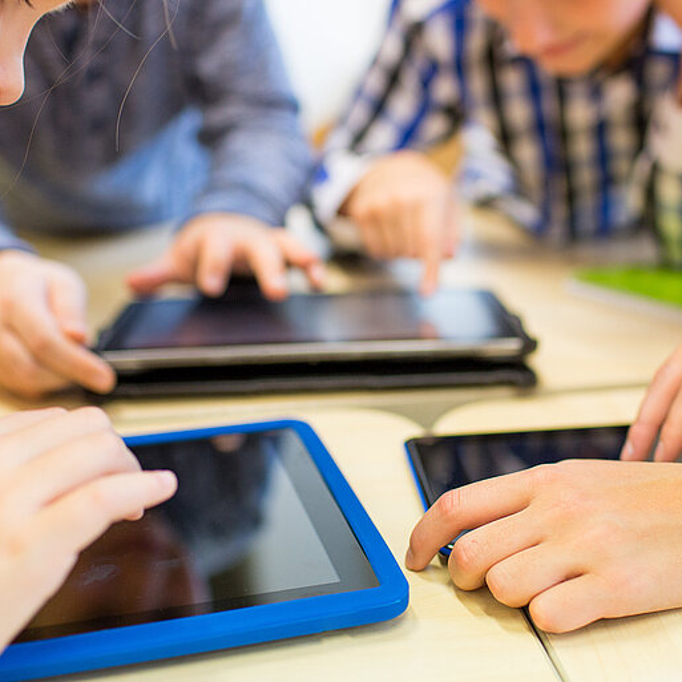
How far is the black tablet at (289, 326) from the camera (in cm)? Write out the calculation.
Edge pixels: (97, 340), (524, 326)
True size ≈ 31.1 cm
Apparent size = √((524 - 97)² + (340 - 326)²) = 427 px
Focal length ≈ 900 px
Distance from the camera = focal length × true size / apparent size = 900 × 31.1 / 427 = 65.6 cm
